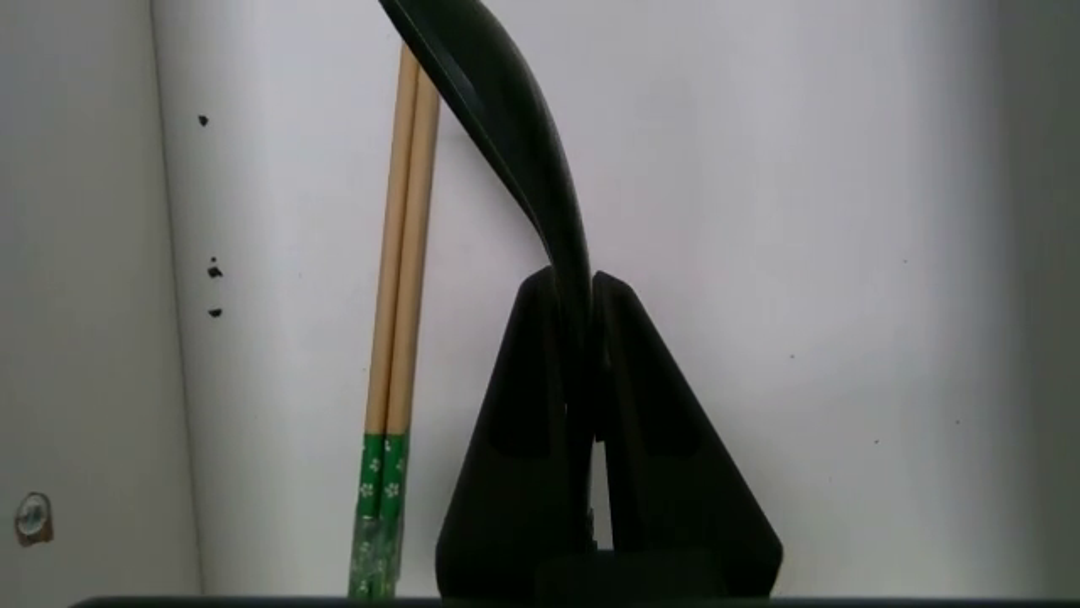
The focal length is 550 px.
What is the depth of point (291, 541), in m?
0.18
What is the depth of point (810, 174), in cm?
18.9
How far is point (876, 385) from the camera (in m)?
0.19
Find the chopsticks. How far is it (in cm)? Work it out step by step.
Location: (402, 254)
Opposite edges: (375, 321), (417, 325)
Apparent size = sqrt((417 - 375)**2 + (325 - 321)**2) = 42 px
Physical size ~ 1.4 cm
Depth = focal length * physical size / apparent size = 550 * 1.4 / 42 = 18.3 cm
